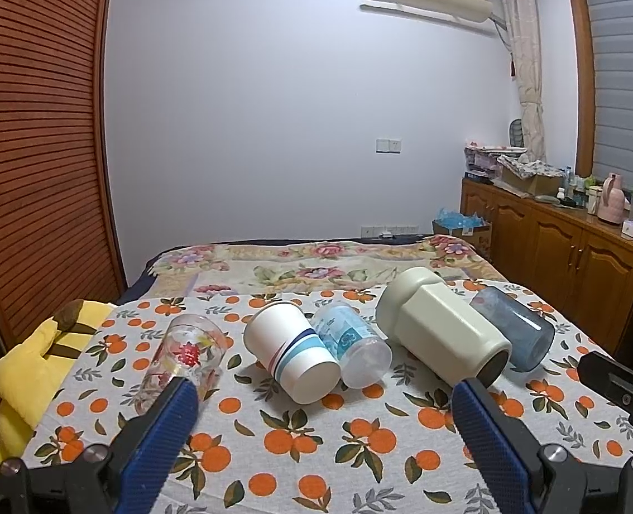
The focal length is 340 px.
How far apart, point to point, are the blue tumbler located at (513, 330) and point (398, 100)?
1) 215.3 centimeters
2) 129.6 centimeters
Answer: 1
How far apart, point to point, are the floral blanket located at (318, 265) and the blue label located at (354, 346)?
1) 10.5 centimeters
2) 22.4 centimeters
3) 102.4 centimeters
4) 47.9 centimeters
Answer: 3
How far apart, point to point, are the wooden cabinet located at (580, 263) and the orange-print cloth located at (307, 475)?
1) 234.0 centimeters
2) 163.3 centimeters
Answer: 2
